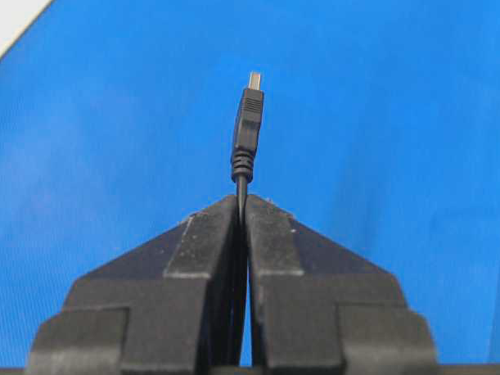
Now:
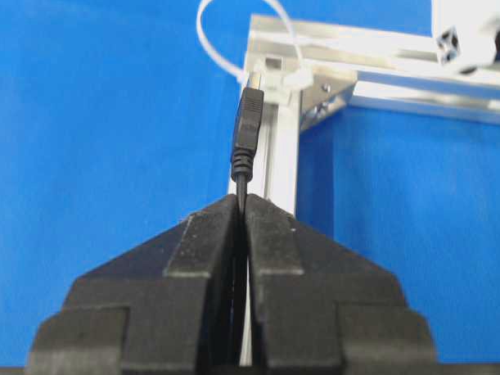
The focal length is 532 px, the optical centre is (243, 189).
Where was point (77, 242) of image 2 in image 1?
hidden
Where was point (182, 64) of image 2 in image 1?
[475, 115]
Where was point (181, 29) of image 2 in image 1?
[472, 76]
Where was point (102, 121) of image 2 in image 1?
[397, 163]
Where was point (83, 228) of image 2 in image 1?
hidden
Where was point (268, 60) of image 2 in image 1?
out of view
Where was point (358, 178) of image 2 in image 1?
out of view
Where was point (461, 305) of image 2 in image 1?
out of view
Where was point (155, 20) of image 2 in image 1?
[446, 62]
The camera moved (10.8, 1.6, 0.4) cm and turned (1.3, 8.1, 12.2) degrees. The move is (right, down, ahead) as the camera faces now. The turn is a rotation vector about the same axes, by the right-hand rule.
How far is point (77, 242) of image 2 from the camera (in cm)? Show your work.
In image 1: hidden, so can't triangulate
Depth by eye ≈ 23.8 cm
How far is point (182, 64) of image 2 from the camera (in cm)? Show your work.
In image 1: (475, 115)
Lens distortion: small
With the camera's turn undone = (475, 115) rotated by (-1.3, -8.1, -12.2) degrees = (372, 93)
Parallax in x = 372 − 182 = 190 px
Pixels from centre = 372 − 243 = 129 px
Depth = (focal length × move right − pixels from centre × move ahead) / parallax = (532 × 10.8 − 129 × 0.4) / 190 = (5745.6 − 51.6) / 190 = 5694 / 190 = 30.0 cm
